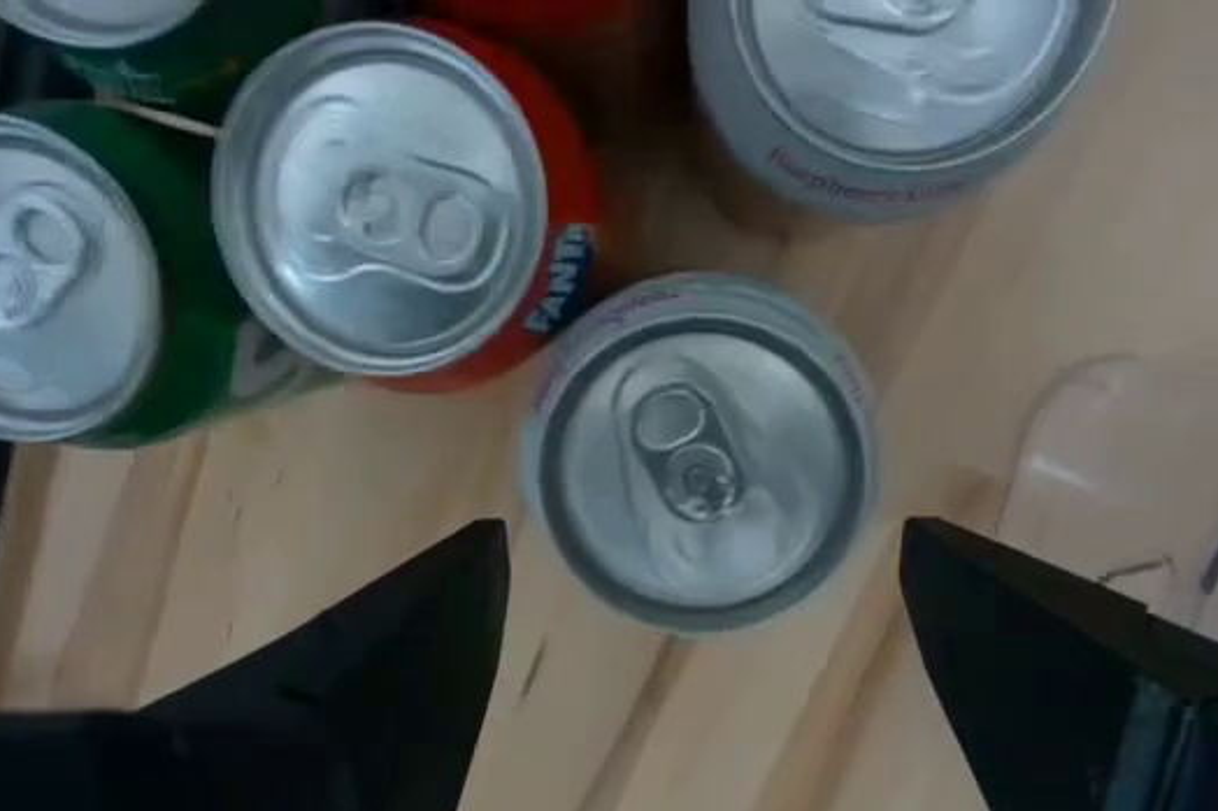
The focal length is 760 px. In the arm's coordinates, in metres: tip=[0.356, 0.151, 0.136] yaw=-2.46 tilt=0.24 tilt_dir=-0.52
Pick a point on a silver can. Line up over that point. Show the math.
Silver can: at (698, 433)
Spot straight below the gripper: (697, 529)
Gap right in the image: about -0.001 m
Gap up in the image: about 0.016 m
Image right, in the arm's axes = (cos(yaw), sin(yaw)) = (cos(-2.46), sin(-2.46)) = (-0.777, -0.630)
Image up, in the arm's axes = (-sin(yaw), cos(yaw)) = (0.630, -0.777)
Move = gap right * image right + gap up * image up = -0.001 * (-0.777, -0.630) + 0.016 * (0.630, -0.777) = (0.011, -0.012) m
Target = tip + move = (0.356, 0.151) + (0.011, -0.012) = (0.367, 0.139) m
Length of the move = sqrt(0.011^2 + (-0.012)^2) = 0.016 m
Lined up before moving (within 0.02 m)? 0.016 < 0.02, so yes
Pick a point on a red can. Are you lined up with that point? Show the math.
Red can: at (407, 194)
Spot straight below the gripper: (697, 529)
Gap right in the image: about -0.046 m
Gap up in the image: about 0.054 m
Image right, in the arm's axes = (cos(yaw), sin(yaw)) = (cos(-2.46), sin(-2.46)) = (-0.777, -0.630)
Image up, in the arm's axes = (-sin(yaw), cos(yaw)) = (0.630, -0.777)
Move = gap right * image right + gap up * image up = -0.046 * (-0.777, -0.630) + 0.054 * (0.630, -0.777) = (0.070, -0.013) m
Target = tip + move = (0.356, 0.151) + (0.070, -0.013) = (0.426, 0.138) m
Length of the move = sqrt(0.070^2 + (-0.013)^2) = 0.071 m
Lined up (within 0.02 m)? 0.071 >= 0.02, so no
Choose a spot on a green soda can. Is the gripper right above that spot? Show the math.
Green soda can: at (73, 333)
Spot straight below the gripper: (697, 529)
Gap right in the image: about -0.107 m
Gap up in the image: about 0.033 m
Image right, in the arm's axes = (cos(yaw), sin(yaw)) = (cos(-2.46), sin(-2.46)) = (-0.777, -0.630)
Image up, in the arm's axes = (-sin(yaw), cos(yaw)) = (0.630, -0.777)
Move = gap right * image right + gap up * image up = -0.107 * (-0.777, -0.630) + 0.033 * (0.630, -0.777) = (0.104, 0.042) m
Target = tip + move = (0.356, 0.151) + (0.104, 0.042) = (0.460, 0.193) m
Length of the move = sqrt(0.104^2 + 0.042^2) = 0.112 m
Lined up (within 0.02 m)? 0.112 >= 0.02, so no
